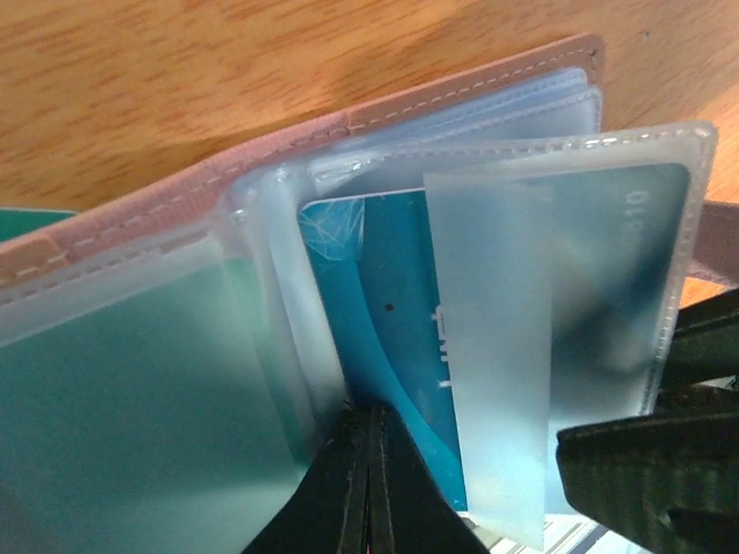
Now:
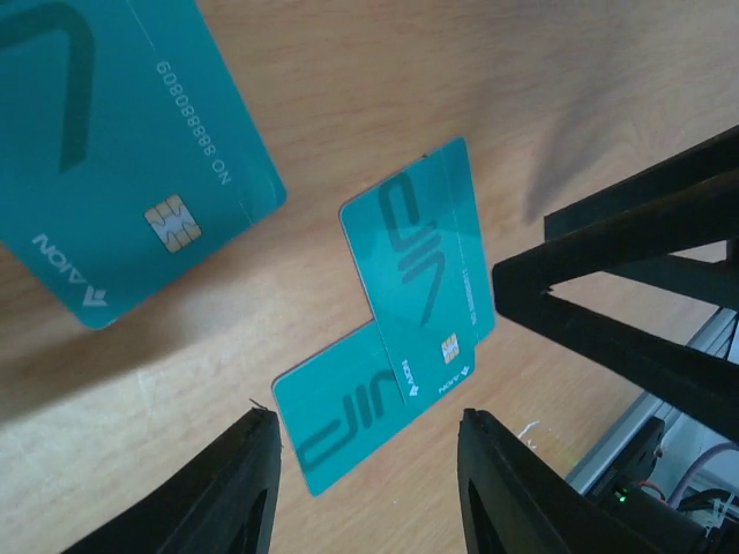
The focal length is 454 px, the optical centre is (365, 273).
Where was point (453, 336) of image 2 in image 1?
out of view
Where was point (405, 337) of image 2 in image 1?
out of view
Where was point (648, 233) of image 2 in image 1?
moved
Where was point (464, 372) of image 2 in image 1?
out of view
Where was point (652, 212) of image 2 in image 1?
moved
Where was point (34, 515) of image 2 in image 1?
out of view
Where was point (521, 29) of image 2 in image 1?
out of view
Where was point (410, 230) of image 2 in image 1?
out of view
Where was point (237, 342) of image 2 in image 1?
out of view
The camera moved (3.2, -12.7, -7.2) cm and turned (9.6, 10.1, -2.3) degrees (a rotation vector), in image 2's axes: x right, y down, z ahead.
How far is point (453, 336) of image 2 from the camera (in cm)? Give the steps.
Same point in image 1: out of view, so can't triangulate
Depth by eye ~ 17.6 cm
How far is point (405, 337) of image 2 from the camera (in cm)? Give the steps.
Same point in image 1: out of view, so can't triangulate
Depth by eye ~ 15.9 cm
